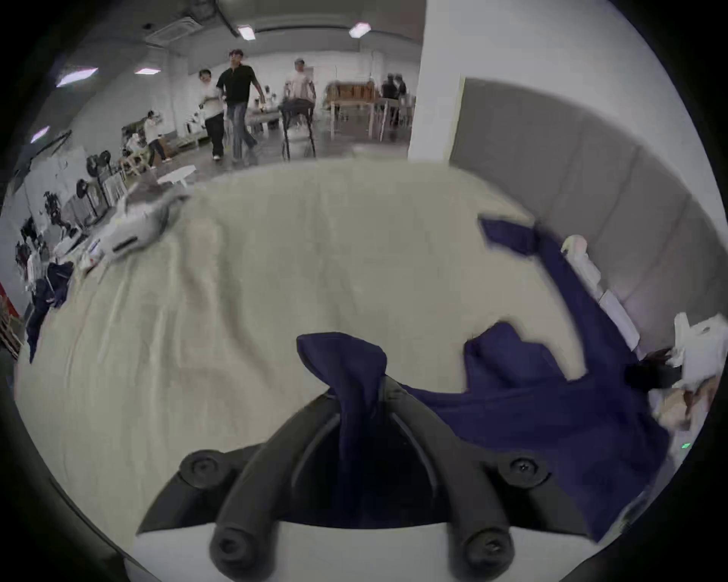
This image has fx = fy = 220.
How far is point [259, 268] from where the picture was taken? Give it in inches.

11 inches

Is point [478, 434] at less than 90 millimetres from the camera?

No

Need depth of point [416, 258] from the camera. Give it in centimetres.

32 centimetres

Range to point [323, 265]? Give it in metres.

0.29 metres

